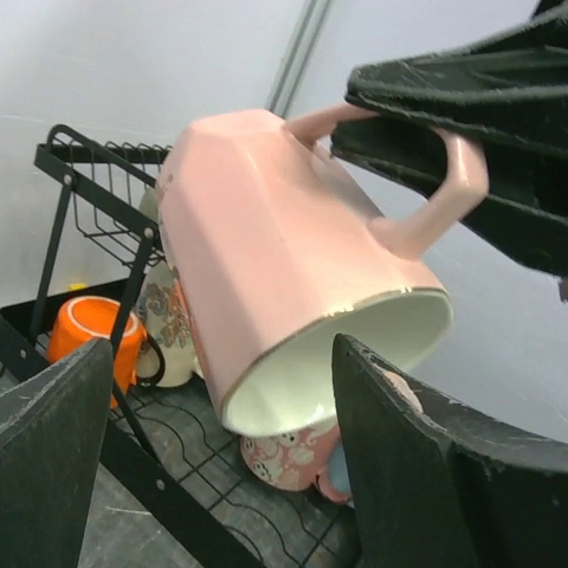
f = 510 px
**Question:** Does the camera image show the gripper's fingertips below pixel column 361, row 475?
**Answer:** No.

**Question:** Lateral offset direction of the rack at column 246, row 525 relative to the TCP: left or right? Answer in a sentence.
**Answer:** The rack at column 246, row 525 lies to the gripper's right.

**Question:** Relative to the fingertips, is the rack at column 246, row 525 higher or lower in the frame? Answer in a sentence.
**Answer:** The rack at column 246, row 525 is lower in the frame.

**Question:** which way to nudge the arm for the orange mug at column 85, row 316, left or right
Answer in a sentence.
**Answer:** Measured against the claw, the orange mug at column 85, row 316 lies left.

